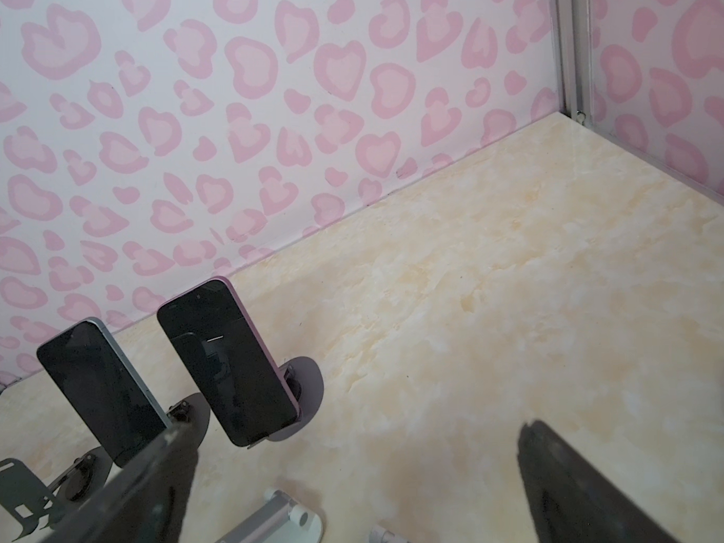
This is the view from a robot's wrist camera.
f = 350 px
How wide does the hand have to open to take the phone at (204, 319)?
Answer:
roughly 72mm
Give me a length estimate for the phone at (204, 319).
Answer:
roughly 144mm
Report the depth value at the phone at (204, 319).
Answer:
roughly 306mm
